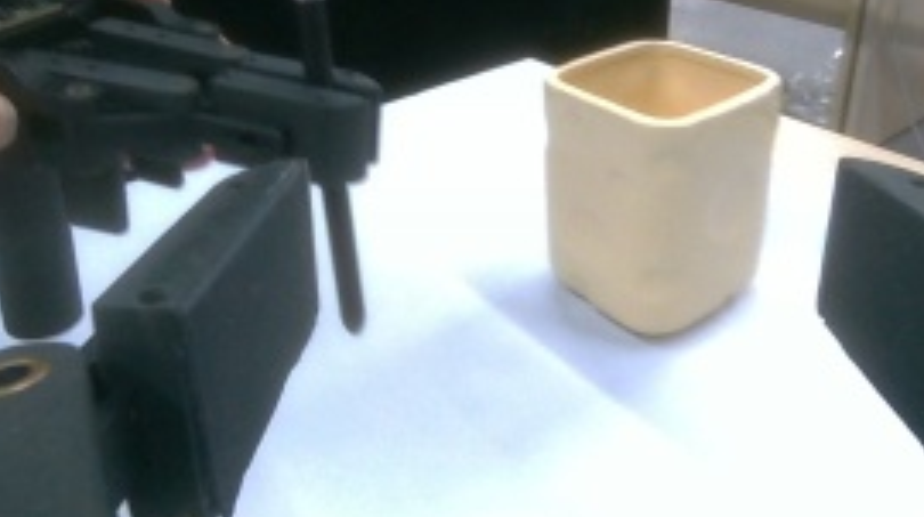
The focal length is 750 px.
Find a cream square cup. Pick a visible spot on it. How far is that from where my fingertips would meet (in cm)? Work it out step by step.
Where the fingertips would meet: pixel (561, 197), depth: about 11.2 cm
Cream square cup: pixel (662, 248), depth: about 31.0 cm
Forward = object depth - fingertip depth = 31.0 - 11.2 = 19.8 cm
Right of the fingertips: about 5.8 cm
Down from the fingertips: about 3.3 cm
Total distance = sqrt(forward^2 + right^2 + down^2) = sqrt(19.8^2 + 5.8^2 + 3.3^2) = 20.9 cm
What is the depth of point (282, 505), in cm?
27.0
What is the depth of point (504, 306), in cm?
36.6
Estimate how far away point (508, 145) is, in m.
0.525
